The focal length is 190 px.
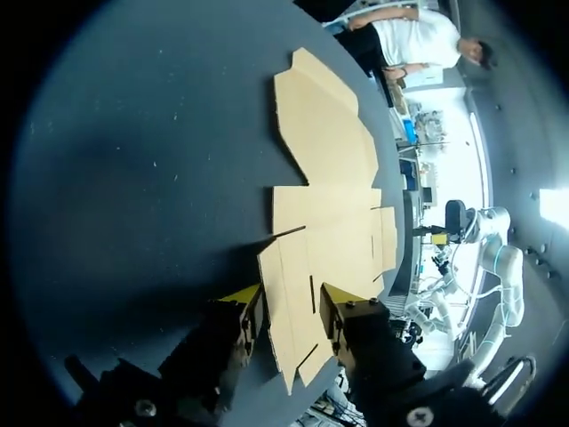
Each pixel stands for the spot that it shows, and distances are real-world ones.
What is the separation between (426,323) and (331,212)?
73.27 inches

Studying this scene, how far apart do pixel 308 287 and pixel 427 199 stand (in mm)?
4470

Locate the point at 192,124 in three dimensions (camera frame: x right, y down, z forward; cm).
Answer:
(-6.1, -5.8, 9.2)

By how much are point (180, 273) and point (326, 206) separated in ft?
0.51

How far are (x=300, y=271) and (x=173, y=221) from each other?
0.372 ft

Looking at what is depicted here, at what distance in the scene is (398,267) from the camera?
59.3 centimetres

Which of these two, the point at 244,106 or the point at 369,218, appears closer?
the point at 244,106

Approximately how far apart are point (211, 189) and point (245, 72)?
10.8cm

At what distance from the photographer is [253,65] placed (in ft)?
0.41

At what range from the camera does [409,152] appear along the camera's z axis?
336.8 centimetres

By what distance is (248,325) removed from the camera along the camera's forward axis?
0.08m

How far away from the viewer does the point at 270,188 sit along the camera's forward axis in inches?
5.55

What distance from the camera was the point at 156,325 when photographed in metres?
0.07

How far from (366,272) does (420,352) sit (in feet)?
19.34

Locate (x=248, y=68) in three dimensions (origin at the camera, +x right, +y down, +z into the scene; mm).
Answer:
(-38, -131, 120)

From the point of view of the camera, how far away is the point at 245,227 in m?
0.12

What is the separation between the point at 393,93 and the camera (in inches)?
39.55

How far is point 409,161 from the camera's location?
3.33 m

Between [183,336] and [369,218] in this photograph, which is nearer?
[183,336]

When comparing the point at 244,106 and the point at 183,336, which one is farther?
the point at 244,106

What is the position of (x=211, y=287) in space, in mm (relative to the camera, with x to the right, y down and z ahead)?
(-50, 42, 102)

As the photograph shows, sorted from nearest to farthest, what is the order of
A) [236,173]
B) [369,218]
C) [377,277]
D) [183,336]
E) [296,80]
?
[183,336], [236,173], [296,80], [369,218], [377,277]

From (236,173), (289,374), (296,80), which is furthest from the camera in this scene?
(296,80)
